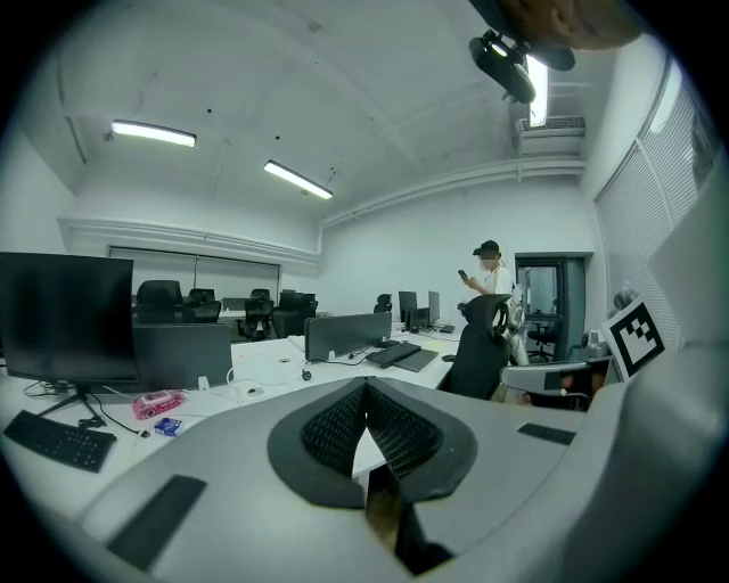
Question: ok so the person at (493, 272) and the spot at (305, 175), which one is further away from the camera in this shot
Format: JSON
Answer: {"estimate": "spot at (305, 175)"}

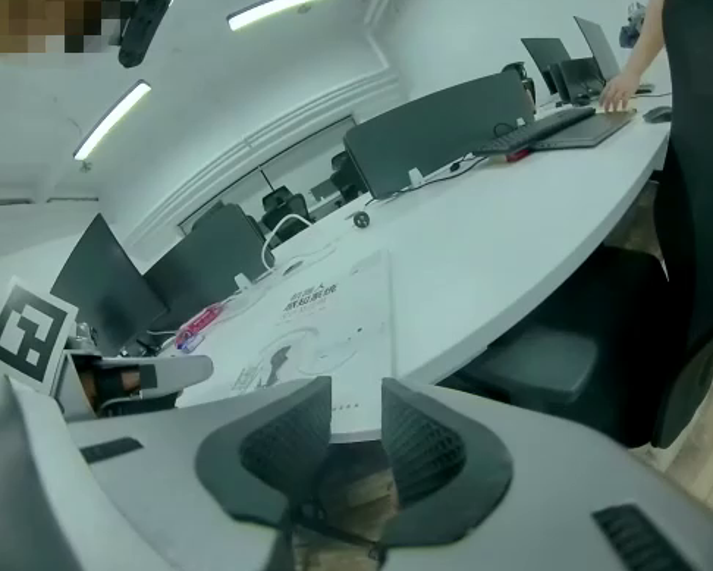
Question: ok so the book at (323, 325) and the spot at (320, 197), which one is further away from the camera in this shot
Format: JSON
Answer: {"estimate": "spot at (320, 197)"}

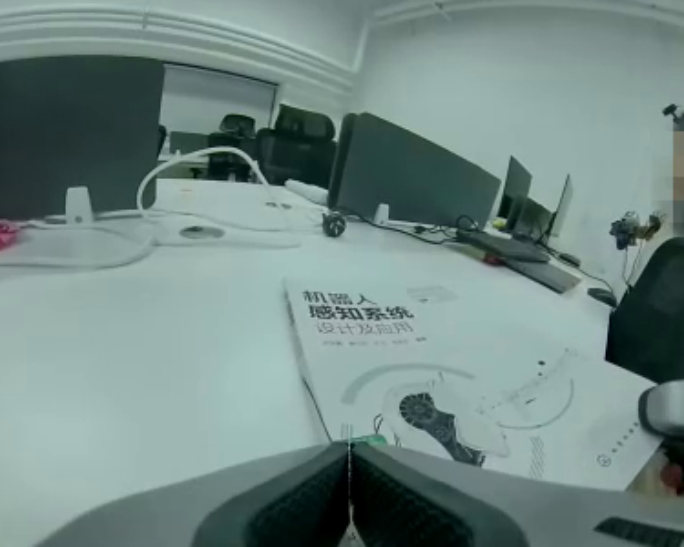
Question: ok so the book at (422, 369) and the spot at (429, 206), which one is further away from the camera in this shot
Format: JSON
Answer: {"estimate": "spot at (429, 206)"}

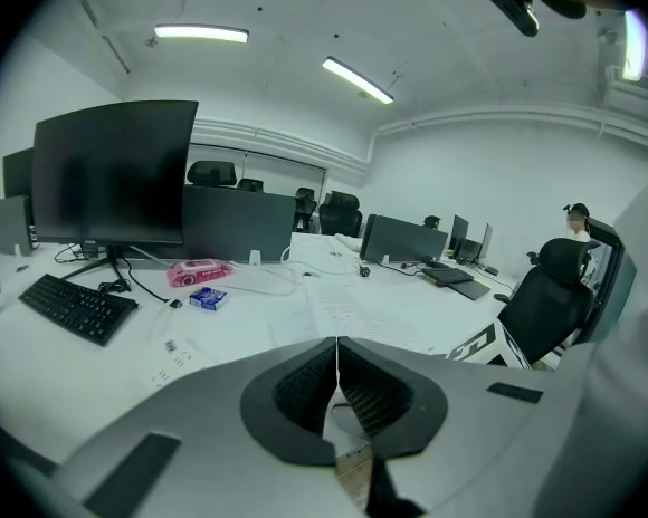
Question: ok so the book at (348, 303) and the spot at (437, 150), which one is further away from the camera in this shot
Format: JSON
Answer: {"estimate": "spot at (437, 150)"}

